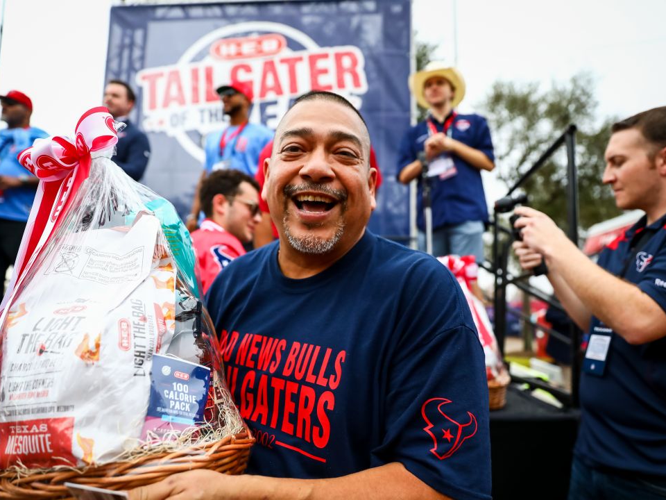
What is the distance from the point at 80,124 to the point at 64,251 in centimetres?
26

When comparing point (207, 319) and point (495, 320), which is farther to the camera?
point (495, 320)

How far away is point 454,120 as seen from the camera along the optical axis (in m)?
4.06

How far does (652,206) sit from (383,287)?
139 centimetres

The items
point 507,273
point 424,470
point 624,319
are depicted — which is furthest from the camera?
point 507,273

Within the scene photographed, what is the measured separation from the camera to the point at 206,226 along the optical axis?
9.01ft

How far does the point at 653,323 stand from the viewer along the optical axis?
1714 mm

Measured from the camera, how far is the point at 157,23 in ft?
19.4

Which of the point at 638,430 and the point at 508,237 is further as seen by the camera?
the point at 508,237

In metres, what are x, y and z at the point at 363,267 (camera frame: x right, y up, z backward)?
(0.07, -0.04, -1.30)

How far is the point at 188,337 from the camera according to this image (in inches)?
40.9

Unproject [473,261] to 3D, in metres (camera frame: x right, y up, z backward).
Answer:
(0.79, -0.06, -3.09)

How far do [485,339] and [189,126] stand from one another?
4126 millimetres

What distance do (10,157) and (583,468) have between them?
3.99 m

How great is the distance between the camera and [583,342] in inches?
105

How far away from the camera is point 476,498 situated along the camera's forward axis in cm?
102

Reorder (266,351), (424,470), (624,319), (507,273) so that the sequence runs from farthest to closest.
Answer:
(507,273)
(624,319)
(266,351)
(424,470)

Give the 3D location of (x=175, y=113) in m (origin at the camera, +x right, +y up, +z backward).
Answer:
(-1.65, 1.43, -5.79)

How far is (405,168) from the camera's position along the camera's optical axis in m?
4.05

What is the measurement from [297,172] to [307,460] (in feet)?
2.11

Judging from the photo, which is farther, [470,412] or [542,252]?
[542,252]

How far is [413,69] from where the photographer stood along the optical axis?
5.60m

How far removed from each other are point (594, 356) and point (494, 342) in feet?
2.99
